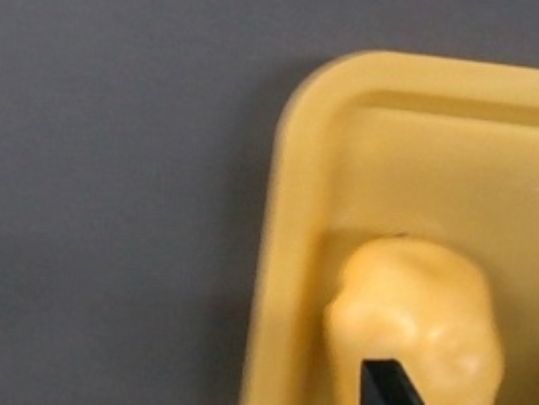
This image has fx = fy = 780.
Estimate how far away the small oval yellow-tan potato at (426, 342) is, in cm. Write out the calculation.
Physical size ~ 6.3 cm
Endpoints: (331, 358), (495, 332)
Size in the image = sqrt((495 - 331)**2 + (358 - 332)**2) = 166 px
Distance from the camera = focal length * physical size / size in the image = 780 * 6.3 / 166 = 29.6 cm
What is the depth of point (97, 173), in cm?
32.3
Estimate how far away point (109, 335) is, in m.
0.33
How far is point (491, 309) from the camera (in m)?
0.31
